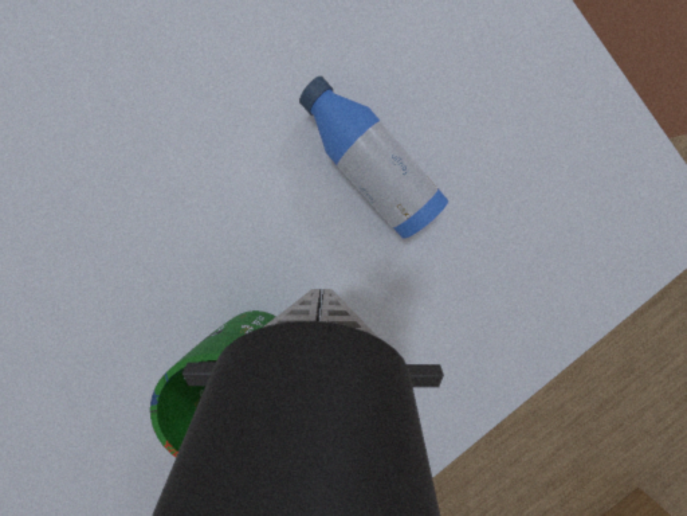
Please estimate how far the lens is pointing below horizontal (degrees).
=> approximately 82°
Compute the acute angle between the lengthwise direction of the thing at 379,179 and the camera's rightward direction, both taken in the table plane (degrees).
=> approximately 47°
